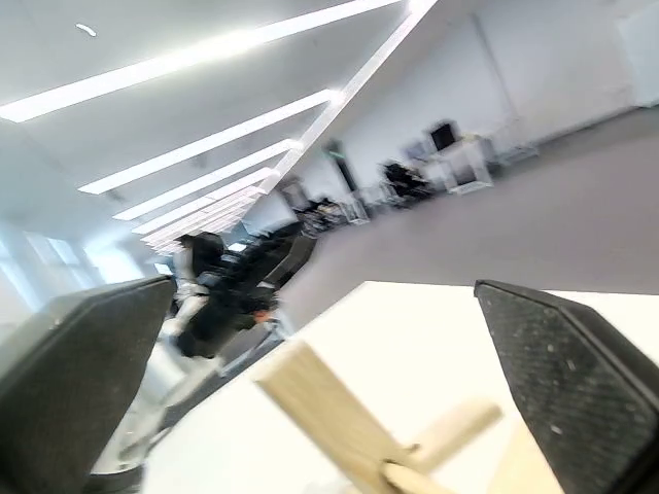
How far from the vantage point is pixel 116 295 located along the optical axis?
0.067 metres

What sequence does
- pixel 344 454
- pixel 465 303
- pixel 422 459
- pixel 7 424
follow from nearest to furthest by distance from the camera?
pixel 7 424 < pixel 344 454 < pixel 422 459 < pixel 465 303

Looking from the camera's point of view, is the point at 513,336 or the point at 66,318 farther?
the point at 513,336

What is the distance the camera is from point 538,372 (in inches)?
2.67

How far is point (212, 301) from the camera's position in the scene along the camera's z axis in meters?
0.247

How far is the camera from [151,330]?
0.082 metres

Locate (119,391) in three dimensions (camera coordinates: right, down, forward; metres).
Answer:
(-0.047, 0.029, 0.071)

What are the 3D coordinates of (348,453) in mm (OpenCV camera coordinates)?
(16, 149, 248)

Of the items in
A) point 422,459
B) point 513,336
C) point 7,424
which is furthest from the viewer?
point 422,459

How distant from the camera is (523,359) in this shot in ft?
0.239

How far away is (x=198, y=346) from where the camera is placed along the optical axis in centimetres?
25.8

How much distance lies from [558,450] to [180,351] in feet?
0.859

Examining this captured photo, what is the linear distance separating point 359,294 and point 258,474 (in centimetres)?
57.3

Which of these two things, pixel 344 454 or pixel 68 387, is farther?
pixel 344 454

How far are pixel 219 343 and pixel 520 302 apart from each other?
0.235m

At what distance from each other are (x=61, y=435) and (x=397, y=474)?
26.7cm

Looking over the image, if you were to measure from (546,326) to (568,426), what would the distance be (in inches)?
0.74

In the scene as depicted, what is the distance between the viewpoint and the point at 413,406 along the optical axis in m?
0.410

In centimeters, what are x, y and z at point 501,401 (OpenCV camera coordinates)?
(19.4, 15.2, 34.8)

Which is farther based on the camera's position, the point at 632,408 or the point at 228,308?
the point at 228,308

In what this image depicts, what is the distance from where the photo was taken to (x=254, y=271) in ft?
0.788

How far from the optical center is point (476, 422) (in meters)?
0.338

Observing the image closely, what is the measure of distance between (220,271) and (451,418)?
29.6cm
